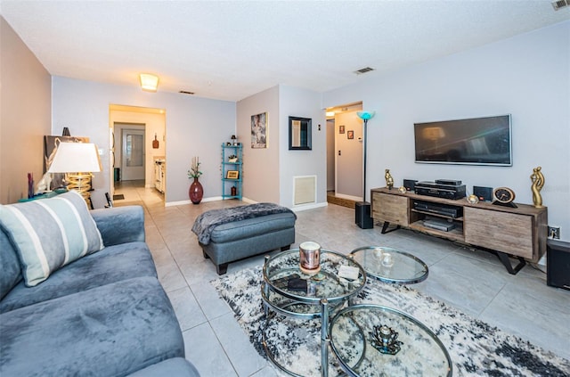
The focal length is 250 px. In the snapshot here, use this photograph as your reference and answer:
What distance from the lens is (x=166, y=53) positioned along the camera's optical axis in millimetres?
3227

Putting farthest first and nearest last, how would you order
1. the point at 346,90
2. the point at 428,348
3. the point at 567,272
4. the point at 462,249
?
1. the point at 346,90
2. the point at 462,249
3. the point at 567,272
4. the point at 428,348

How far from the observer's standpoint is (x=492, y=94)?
2.89 metres

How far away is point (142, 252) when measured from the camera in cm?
171

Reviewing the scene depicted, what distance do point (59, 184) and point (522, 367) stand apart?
513 cm

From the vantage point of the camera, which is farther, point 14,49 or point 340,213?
point 340,213

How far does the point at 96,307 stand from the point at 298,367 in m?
1.01

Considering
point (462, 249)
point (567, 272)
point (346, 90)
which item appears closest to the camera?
point (567, 272)

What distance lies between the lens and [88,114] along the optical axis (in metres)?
4.53

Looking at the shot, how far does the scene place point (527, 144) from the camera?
265 centimetres

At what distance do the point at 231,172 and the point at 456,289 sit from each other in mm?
5068

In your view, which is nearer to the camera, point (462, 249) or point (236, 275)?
point (236, 275)

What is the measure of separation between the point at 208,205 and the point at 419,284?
4483mm

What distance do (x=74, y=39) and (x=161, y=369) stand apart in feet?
12.3

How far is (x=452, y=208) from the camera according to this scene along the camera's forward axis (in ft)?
9.67

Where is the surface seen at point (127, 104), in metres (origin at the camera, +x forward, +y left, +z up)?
(4.86, 3.11, 1.66)

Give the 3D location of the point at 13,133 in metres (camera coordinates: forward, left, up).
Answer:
(2.68, 2.96, 0.60)

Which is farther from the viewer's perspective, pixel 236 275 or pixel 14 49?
pixel 14 49

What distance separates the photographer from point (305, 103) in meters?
5.00

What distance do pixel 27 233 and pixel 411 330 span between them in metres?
2.04

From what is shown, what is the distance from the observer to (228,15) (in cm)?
236

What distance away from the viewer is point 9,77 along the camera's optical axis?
100 inches

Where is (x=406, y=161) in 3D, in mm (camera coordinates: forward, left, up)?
(3785, -1874, 412)
